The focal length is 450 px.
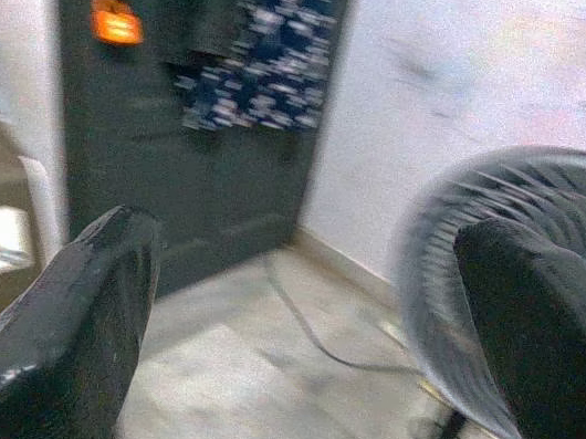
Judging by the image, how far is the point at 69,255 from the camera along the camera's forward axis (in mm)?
70

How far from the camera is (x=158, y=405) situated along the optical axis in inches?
36.86

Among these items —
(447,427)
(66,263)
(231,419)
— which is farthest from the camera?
(231,419)

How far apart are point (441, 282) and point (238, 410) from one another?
2.224 feet

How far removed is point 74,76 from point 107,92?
0.067 meters

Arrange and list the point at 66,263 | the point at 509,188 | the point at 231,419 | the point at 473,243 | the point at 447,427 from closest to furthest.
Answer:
the point at 66,263 → the point at 473,243 → the point at 509,188 → the point at 447,427 → the point at 231,419

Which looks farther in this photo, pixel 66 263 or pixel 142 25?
pixel 142 25

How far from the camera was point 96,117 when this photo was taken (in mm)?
872

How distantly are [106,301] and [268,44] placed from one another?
3.384ft

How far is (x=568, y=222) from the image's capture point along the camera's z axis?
37.3 centimetres

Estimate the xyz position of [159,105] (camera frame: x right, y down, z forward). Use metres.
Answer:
(-0.287, -0.244, 0.952)

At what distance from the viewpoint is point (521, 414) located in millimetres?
79

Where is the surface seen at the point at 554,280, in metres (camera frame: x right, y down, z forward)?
(0.041, 0.010, 0.072)

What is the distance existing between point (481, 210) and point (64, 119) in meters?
0.758

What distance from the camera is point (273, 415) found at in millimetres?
969

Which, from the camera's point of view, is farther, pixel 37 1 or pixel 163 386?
pixel 163 386

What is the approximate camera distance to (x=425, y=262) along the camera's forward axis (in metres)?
0.443

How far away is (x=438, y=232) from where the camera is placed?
0.435 meters

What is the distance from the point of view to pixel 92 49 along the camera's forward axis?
0.816m

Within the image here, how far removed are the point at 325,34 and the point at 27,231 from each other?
914 millimetres

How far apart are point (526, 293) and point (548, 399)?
16mm

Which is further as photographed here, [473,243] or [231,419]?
[231,419]

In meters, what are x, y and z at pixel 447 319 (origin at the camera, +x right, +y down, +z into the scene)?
(0.145, 0.094, 0.434)
